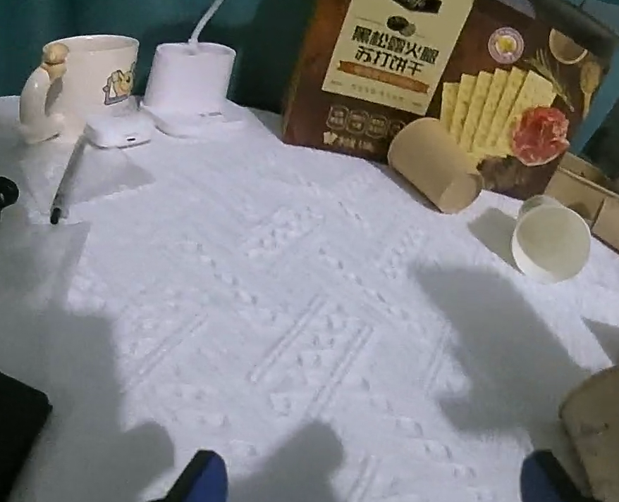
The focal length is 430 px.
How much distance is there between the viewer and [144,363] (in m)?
0.19

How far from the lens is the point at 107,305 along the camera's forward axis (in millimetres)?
209

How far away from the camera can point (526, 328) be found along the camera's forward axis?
28.4 cm

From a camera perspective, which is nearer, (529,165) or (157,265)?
(157,265)

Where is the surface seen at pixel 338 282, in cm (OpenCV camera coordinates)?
(1.8, 2.0, 27.0)

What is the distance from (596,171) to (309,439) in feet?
2.11

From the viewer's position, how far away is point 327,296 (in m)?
0.26

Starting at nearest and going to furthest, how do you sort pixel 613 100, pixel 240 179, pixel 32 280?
pixel 32 280, pixel 240 179, pixel 613 100

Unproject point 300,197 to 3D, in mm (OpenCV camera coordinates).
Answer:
(-8, -43, 345)

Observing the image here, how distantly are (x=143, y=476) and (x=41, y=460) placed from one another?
4.5cm

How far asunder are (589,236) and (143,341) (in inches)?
13.35

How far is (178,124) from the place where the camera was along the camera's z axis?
387mm

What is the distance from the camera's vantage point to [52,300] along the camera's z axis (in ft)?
0.66

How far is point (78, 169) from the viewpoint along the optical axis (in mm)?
307

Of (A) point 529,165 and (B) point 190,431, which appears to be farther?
(A) point 529,165

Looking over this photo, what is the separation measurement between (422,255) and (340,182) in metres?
0.11

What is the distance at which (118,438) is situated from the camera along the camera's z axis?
15.4cm

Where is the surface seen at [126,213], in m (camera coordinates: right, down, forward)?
(-0.124, -0.029, 0.276)

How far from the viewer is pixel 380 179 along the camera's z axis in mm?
416

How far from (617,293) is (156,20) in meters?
0.59

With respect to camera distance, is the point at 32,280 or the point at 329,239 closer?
the point at 32,280

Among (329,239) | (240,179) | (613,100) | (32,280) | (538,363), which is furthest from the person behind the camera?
(613,100)

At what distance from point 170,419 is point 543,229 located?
0.32 meters
